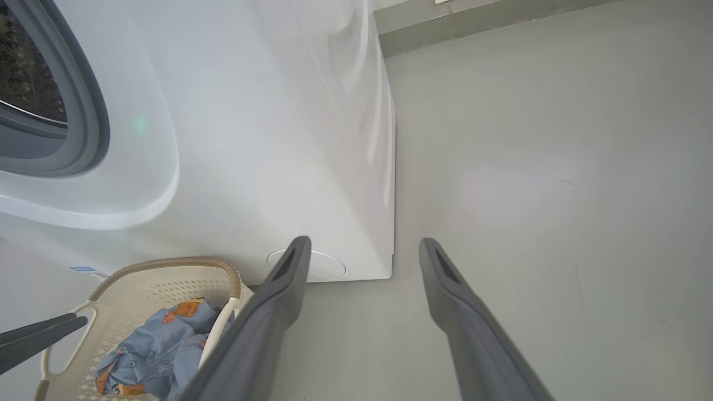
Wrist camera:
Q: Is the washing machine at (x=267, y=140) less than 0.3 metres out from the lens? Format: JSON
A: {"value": true}
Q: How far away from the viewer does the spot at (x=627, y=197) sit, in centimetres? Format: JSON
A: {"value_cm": 37.0}
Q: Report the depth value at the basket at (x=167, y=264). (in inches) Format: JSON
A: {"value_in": 15.7}
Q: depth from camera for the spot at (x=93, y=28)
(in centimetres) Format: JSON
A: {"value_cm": 16.4}
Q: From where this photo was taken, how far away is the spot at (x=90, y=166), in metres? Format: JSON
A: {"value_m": 0.272}
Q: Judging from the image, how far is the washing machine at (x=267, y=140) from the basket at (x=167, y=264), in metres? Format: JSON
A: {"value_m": 0.319}
